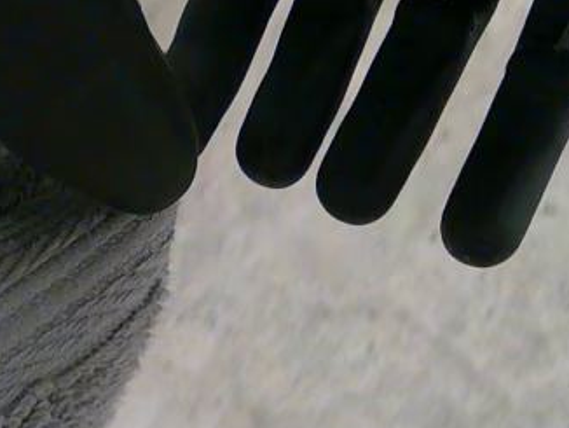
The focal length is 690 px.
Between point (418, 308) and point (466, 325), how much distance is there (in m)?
0.04

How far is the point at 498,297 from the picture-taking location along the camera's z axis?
563mm

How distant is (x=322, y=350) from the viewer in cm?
57.1

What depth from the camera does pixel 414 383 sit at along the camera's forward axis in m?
0.56

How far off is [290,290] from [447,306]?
5.12 inches

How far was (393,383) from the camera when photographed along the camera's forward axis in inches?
22.17

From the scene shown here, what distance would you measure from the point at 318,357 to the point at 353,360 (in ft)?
0.10

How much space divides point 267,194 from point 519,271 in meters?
0.22

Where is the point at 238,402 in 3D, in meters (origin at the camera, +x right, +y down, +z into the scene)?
(-0.039, 0.159, 0.571)

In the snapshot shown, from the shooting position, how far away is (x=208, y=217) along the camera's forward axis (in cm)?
59.0

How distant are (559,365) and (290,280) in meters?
0.23

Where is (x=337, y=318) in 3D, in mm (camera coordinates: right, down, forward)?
(44, 88, 572)

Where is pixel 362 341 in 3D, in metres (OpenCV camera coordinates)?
(0.064, 0.106, 0.569)

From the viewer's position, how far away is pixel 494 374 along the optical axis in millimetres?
557

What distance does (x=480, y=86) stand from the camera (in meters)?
0.59

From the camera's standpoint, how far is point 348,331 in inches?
22.47

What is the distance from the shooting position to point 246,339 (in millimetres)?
577

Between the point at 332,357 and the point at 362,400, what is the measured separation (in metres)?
0.04
